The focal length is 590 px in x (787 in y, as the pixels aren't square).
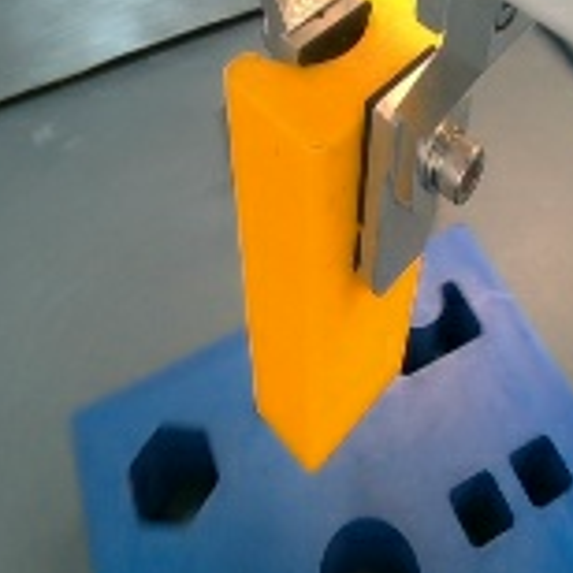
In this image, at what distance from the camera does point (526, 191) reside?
415 millimetres

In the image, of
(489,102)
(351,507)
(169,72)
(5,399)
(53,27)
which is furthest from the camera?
(53,27)

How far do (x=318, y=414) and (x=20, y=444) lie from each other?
24.2 cm

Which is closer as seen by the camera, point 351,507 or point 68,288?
point 351,507

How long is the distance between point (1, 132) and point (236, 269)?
0.765ft

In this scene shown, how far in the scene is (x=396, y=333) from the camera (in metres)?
0.18

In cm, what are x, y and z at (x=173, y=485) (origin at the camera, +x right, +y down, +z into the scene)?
(-6.1, 8.0, 31.1)

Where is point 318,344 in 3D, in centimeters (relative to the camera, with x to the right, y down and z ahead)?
(0.8, 1.1, 15.1)

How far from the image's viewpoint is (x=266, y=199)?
0.13 meters

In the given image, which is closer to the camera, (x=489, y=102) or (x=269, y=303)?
(x=269, y=303)

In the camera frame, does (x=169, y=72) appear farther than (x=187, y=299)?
Yes

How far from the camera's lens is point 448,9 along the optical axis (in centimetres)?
10.5

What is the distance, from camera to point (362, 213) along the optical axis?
134mm

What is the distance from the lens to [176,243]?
1.356 feet

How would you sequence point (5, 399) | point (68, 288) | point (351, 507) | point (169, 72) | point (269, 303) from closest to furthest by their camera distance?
point (269, 303)
point (351, 507)
point (5, 399)
point (68, 288)
point (169, 72)

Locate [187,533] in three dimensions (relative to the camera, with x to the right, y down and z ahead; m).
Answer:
(-0.044, 0.082, 0.256)

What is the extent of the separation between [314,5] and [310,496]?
17.5cm

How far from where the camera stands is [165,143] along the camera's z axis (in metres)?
0.47

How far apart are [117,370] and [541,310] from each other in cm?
26.8

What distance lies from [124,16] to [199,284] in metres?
0.26

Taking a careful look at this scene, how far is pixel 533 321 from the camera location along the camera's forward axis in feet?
1.18

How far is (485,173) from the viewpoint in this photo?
427 millimetres

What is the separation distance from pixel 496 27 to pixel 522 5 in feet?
0.09
